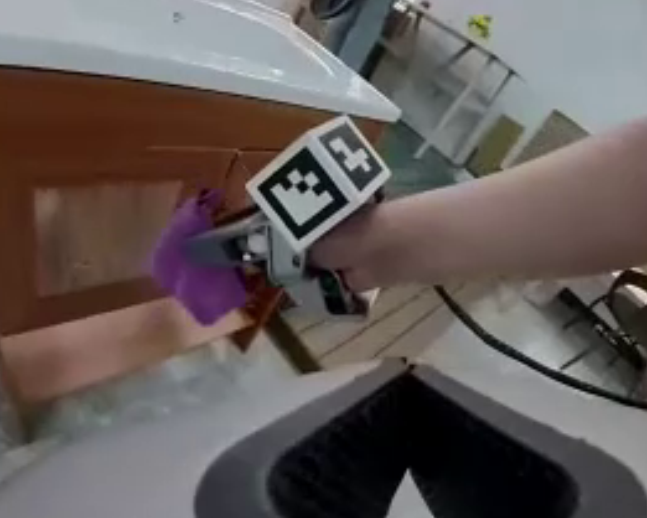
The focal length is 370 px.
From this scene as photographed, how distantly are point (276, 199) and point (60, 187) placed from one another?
0.252 metres

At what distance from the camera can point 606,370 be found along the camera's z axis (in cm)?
199.0

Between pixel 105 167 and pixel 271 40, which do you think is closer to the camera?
pixel 105 167

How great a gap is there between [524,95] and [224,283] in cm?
272.9

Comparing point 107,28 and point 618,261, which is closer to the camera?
point 618,261

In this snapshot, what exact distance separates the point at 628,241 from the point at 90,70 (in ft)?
1.498

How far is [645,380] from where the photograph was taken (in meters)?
2.015

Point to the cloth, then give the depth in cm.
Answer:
(202, 291), 37.5 cm

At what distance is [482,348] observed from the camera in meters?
1.659

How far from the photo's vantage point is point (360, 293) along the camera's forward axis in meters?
0.337

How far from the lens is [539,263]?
0.246 meters

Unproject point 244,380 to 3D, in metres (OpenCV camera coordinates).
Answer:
(-0.225, 0.341, 1.071)

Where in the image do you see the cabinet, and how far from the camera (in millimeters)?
(68, 239), 413 millimeters

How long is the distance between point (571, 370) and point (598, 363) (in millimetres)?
399

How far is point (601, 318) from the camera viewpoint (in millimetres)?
2222

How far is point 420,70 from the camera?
2.540 meters

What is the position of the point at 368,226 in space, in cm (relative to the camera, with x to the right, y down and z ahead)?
(3.4, -2.5, 29.0)

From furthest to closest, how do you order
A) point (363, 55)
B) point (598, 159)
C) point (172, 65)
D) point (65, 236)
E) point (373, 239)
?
point (363, 55) > point (65, 236) > point (172, 65) > point (373, 239) > point (598, 159)

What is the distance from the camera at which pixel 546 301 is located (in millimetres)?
2252
